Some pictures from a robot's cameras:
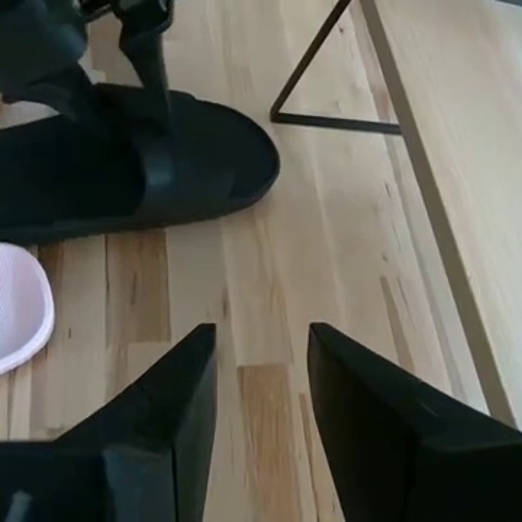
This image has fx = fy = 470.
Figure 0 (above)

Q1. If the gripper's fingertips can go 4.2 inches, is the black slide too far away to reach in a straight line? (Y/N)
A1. Y

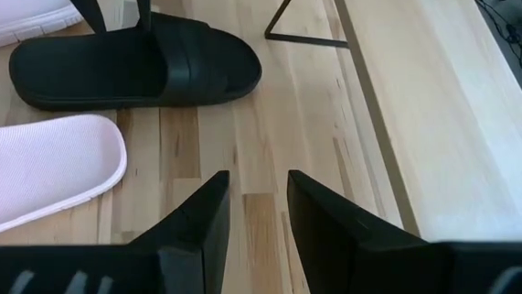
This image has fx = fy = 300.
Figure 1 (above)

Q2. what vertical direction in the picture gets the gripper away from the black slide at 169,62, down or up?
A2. down

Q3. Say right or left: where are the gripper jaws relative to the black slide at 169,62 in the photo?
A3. right

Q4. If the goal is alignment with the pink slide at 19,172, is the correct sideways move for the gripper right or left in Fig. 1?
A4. left

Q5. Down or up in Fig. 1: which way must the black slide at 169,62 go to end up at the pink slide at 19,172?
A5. down

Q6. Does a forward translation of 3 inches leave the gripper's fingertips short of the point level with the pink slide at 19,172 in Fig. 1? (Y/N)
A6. Y

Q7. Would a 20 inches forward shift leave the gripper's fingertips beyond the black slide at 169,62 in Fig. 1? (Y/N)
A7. Y

